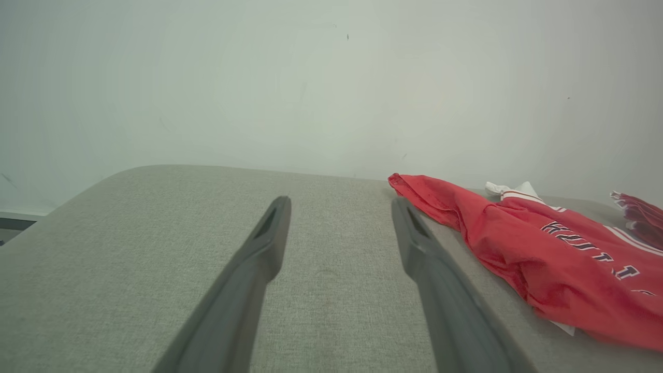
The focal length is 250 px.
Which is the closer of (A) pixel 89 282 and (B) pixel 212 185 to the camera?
(A) pixel 89 282

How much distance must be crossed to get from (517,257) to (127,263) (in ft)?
1.22

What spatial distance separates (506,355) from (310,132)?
1.869ft

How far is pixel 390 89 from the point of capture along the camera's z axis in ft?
1.84

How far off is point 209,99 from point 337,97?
28.3 cm

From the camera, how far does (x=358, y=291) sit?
0.752 ft

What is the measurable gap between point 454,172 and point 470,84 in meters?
0.22

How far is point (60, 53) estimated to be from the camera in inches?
19.17

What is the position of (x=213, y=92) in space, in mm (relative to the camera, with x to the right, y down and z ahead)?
(-251, -188, 542)

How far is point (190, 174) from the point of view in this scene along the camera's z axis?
1.329 feet

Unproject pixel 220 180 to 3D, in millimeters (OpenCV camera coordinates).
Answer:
(-171, 2, 395)

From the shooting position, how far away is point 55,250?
24.3 cm

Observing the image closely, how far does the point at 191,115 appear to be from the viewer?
559mm

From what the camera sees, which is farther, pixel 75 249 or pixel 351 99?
pixel 351 99

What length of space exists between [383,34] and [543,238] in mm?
462

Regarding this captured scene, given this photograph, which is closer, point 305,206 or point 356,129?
point 305,206

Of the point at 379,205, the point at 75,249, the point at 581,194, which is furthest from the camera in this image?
the point at 581,194

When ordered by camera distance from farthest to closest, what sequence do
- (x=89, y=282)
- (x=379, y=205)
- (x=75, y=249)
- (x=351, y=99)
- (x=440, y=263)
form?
(x=351, y=99), (x=379, y=205), (x=75, y=249), (x=89, y=282), (x=440, y=263)

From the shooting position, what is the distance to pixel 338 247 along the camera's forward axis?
0.902 feet

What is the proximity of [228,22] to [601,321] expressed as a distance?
672 mm

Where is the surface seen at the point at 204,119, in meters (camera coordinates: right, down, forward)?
(-0.283, -0.135, 0.565)

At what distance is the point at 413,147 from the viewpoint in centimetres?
62.5

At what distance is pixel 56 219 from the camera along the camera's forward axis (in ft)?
0.95
